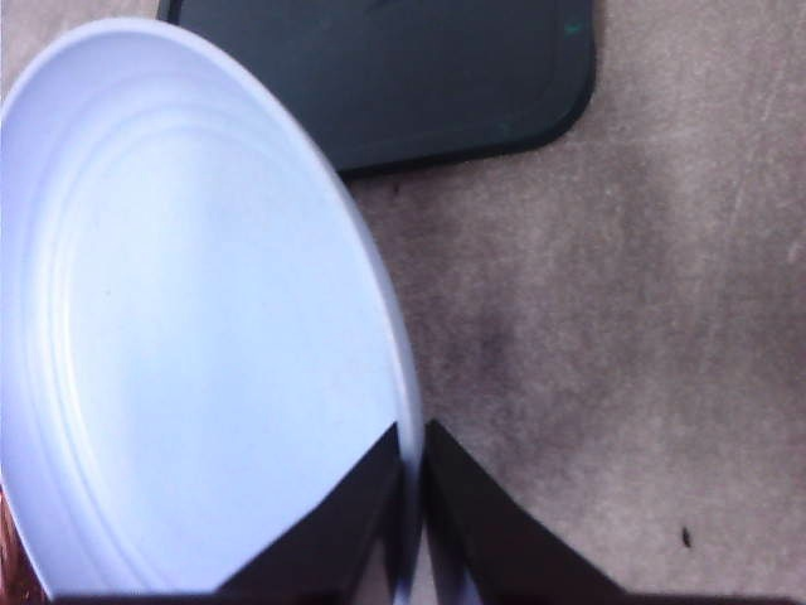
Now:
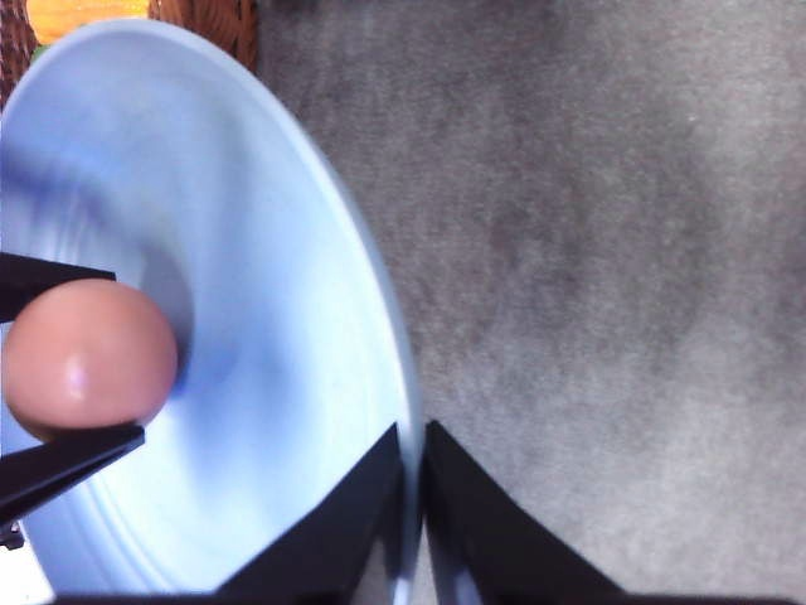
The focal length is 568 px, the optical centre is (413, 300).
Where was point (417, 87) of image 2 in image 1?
hidden
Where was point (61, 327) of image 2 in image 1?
out of view
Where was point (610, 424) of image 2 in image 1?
hidden
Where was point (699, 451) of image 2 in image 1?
hidden
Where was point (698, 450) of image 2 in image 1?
hidden
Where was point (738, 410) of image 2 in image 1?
hidden
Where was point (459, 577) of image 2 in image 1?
on the gripper
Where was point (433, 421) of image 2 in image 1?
on the gripper
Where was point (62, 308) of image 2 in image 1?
out of view
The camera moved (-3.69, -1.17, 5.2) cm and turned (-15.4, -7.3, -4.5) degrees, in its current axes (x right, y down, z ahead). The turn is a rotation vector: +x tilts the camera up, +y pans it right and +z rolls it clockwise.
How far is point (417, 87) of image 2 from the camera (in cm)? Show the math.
Same point in image 1: hidden, so can't triangulate
Depth by eye ≈ 22.1 cm
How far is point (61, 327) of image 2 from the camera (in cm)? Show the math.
Same point in image 1: out of view, so can't triangulate
Depth by eye ≈ 15.1 cm
